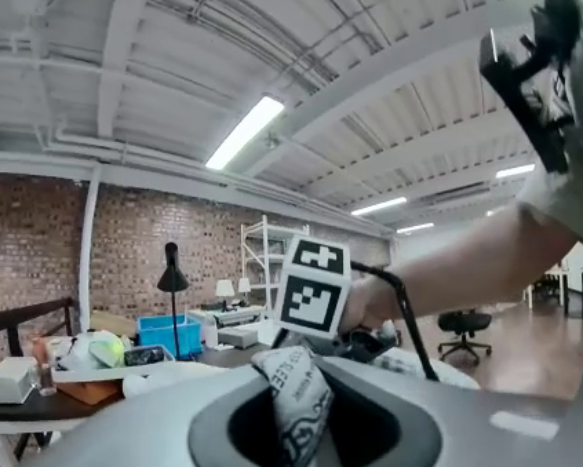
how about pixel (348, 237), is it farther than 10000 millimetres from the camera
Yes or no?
No.
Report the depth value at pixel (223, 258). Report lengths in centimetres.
310.1 centimetres.
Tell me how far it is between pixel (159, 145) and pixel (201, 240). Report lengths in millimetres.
1476 millimetres.
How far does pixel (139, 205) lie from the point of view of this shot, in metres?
2.438 metres.
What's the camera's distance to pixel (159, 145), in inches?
100.6 inches.
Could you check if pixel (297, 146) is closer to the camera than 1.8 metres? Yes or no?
No.
